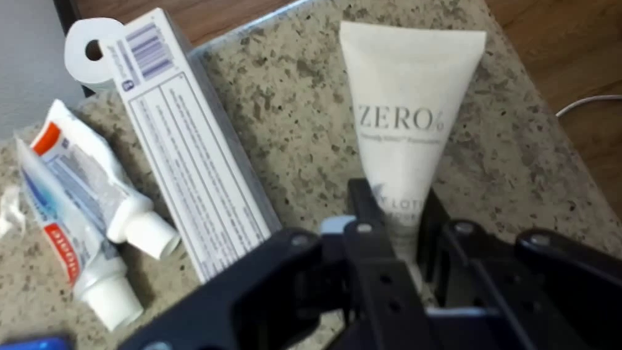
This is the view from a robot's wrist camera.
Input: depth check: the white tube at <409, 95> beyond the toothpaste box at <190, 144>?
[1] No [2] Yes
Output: [1]
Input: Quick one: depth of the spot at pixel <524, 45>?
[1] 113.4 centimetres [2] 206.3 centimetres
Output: [1]
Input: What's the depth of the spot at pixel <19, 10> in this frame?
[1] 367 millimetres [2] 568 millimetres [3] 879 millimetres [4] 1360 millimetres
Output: [3]
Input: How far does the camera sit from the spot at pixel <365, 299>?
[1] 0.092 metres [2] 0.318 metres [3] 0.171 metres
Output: [1]
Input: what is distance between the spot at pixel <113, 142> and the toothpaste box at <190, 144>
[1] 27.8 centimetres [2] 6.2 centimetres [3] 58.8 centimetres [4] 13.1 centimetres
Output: [2]
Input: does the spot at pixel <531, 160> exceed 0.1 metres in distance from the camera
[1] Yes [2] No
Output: [1]
